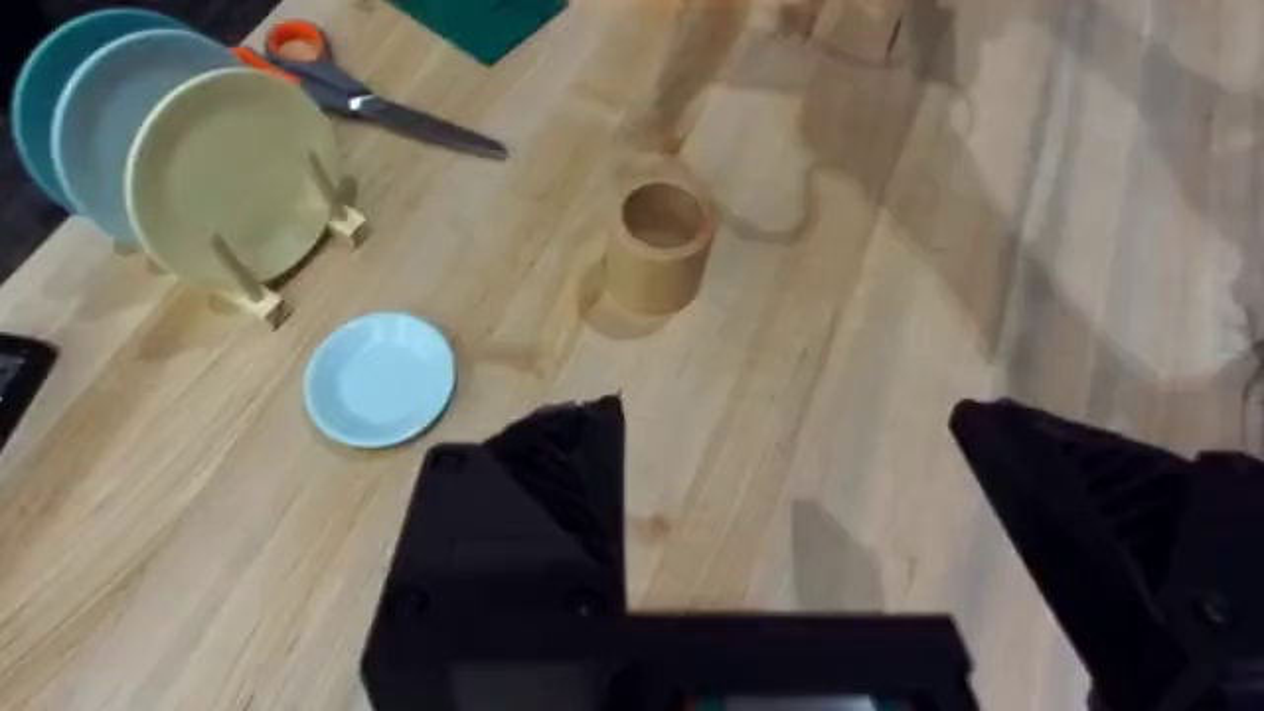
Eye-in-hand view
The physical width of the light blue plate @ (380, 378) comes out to 7.9 cm.
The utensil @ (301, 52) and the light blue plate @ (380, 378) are 25.8 cm apart.
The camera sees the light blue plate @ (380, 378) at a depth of 39.3 cm.
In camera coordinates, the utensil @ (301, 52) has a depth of 49.3 cm.
